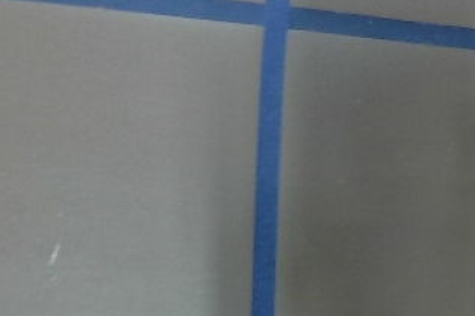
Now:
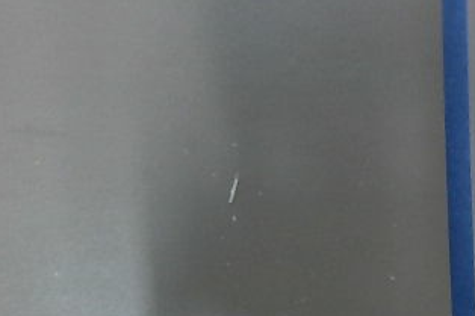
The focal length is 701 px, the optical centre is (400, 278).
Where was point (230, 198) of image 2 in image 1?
[51, 261]
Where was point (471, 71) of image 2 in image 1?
[282, 163]
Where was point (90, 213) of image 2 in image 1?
out of view
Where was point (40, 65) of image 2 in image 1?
out of view
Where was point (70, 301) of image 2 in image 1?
out of view
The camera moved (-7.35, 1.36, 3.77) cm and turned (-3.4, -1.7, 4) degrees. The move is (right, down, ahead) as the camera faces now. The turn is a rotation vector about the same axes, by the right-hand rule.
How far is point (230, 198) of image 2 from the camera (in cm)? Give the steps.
In image 1: (51, 261)
Lens distortion: small
Corrected for the turn = (51, 261) rotated by (3.4, 1.7, -4) degrees = (74, 243)
Shift in x = 74 − 230 = -156 px
Pixels from centre = 74 − 400 = -326 px
Depth = (focal length × move right − pixels from centre × move ahead) ÷ shift = (701 × (-7.35) − (-326) × 3.77) ÷ (-156) = (-5152.35 − (-1229.02)) ÷ (-156) = -3923.33 ÷ (-156) = 25.1 cm
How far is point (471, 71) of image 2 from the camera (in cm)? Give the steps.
In image 1: (282, 163)
Lens distortion: small
Corrected for the turn = (282, 163) rotated by (3.4, 1.7, -4) degrees = (293, 128)
Shift in x = 293 − 471 = -178 px
Pixels from centre = 293 − 400 = -107 px
Depth = (focal length × move right − pixels from centre × move ahead) ÷ shift = (701 × (-7.35) − (-107) × 3.77) ÷ (-178) = (-5152.35 − (-403.39)) ÷ (-178) = -4748.96 ÷ (-178) = 26.7 cm
